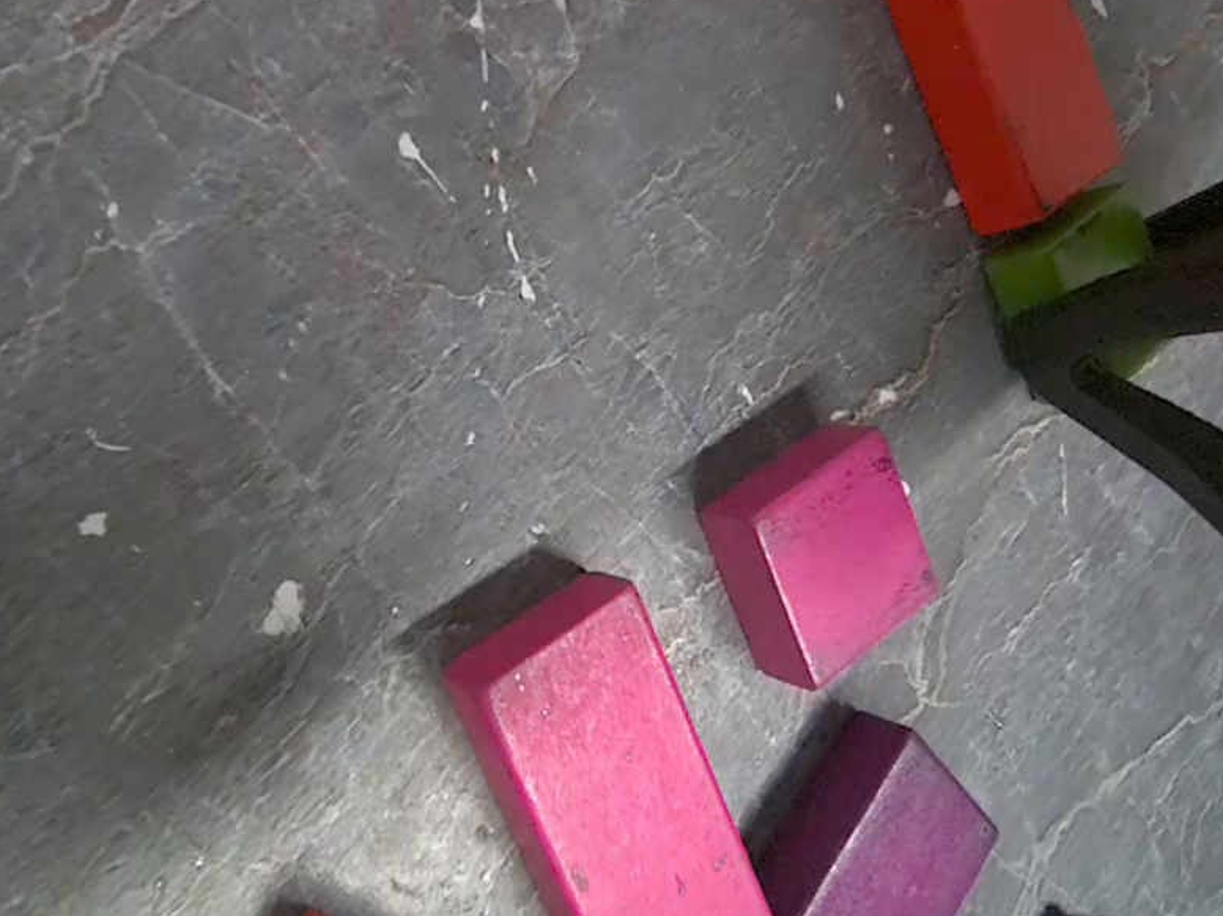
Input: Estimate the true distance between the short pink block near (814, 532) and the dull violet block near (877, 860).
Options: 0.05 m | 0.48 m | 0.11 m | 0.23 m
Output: 0.05 m
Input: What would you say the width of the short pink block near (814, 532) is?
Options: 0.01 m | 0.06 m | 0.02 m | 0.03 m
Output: 0.03 m
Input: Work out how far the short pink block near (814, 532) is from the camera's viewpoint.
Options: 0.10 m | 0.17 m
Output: 0.17 m
